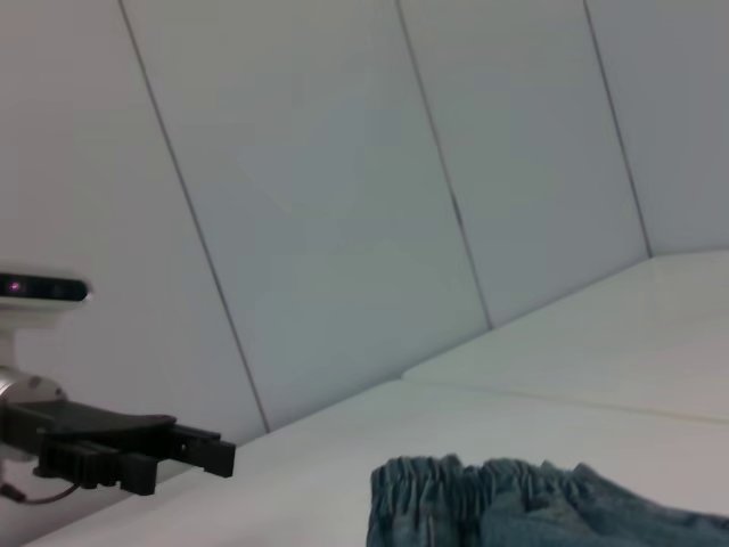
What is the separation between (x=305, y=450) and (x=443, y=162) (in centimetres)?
47.6

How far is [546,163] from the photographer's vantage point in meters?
1.121

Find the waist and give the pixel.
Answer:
(480,489)

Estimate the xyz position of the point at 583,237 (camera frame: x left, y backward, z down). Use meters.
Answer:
(-0.355, -1.160, -0.063)

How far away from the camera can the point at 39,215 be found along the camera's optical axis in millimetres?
785

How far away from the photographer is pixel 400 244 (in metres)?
1.006

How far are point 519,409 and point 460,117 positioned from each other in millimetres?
505

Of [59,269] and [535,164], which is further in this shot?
[535,164]

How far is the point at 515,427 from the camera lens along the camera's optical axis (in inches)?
26.41

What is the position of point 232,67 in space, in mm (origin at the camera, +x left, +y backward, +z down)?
(178, -888, -265)

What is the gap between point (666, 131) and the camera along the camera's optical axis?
1073 millimetres

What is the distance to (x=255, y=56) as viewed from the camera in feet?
2.960

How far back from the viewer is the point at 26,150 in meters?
0.778

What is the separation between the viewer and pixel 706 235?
3.572 ft

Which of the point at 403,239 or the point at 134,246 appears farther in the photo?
the point at 403,239

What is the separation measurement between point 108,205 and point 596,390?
1.916ft

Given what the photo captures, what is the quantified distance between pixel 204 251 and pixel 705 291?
661 mm
